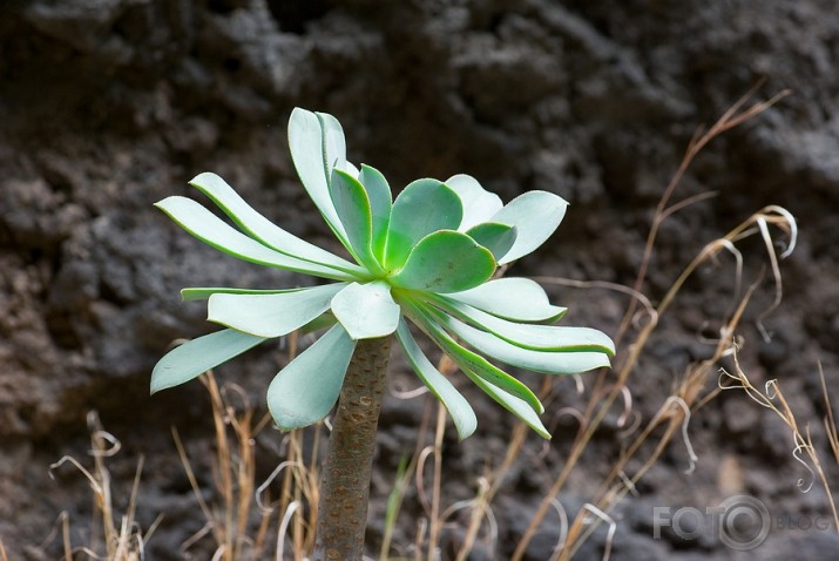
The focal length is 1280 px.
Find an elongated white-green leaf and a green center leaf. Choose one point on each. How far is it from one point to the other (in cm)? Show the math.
Elongated white-green leaf: pixel (237, 238), depth ≈ 53.3 cm
Green center leaf: pixel (354, 218), depth ≈ 50.4 cm
Offset across the image ≈ 5.1 cm
Depth offset = 53.3 - 50.4 = 2.9 cm
Distance = √(offset across the image² + depth offset²) = √(5.1² + 2.9²) = 5.9 cm
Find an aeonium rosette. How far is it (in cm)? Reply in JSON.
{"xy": [384, 284], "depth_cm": 51.7}
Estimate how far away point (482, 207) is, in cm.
57.9
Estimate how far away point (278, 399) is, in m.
0.476
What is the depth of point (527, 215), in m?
0.557
